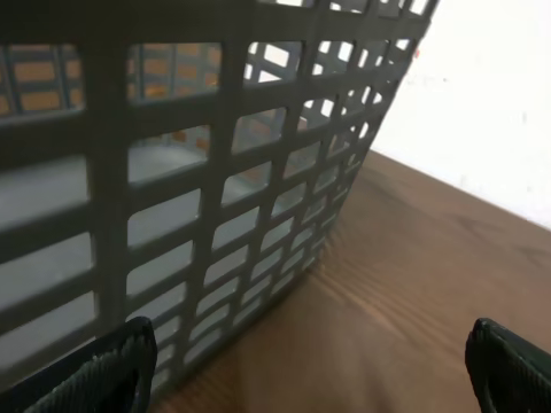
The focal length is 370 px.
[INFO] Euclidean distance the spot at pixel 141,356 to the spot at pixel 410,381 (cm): 24.7
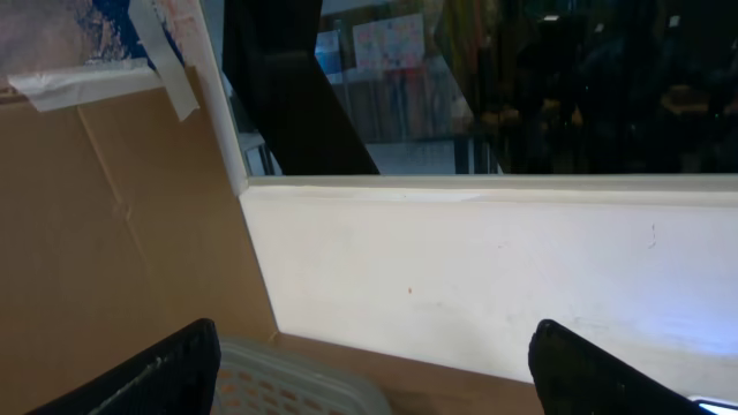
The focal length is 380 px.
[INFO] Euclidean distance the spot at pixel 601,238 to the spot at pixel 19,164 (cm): 75.4
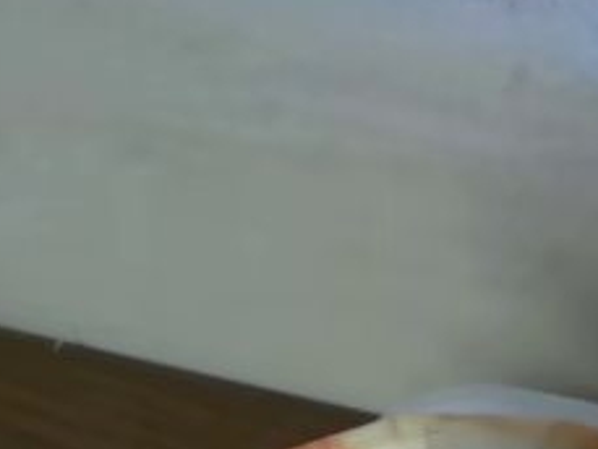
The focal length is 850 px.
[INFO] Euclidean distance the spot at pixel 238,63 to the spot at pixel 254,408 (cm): 11.5
